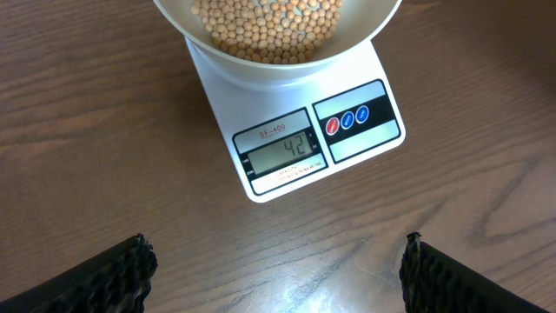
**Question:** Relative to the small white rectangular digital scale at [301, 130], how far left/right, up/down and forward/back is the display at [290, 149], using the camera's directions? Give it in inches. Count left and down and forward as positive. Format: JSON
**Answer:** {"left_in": 0.4, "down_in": 0.6, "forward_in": -0.1}

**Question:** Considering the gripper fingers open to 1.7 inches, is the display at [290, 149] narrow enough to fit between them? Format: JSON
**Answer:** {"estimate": true}

